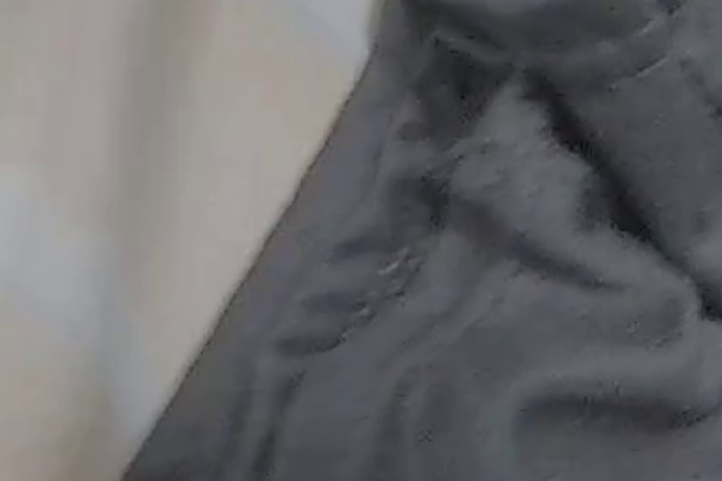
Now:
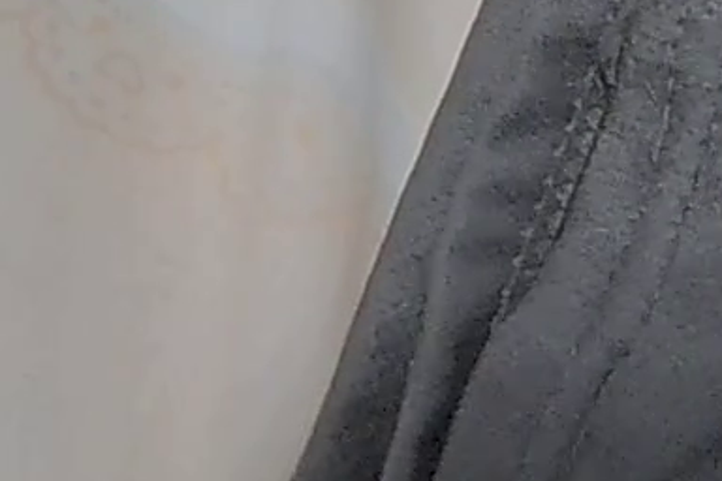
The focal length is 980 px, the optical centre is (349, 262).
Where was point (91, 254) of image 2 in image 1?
out of view
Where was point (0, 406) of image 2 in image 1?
out of view
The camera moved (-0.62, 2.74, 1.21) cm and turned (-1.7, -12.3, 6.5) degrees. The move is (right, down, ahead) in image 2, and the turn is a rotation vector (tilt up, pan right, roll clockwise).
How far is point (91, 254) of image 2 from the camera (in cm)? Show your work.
Same point in image 1: out of view, so can't triangulate
Depth ≈ 10.8 cm
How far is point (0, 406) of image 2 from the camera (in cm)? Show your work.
Same point in image 1: out of view, so can't triangulate
Depth ≈ 10.1 cm
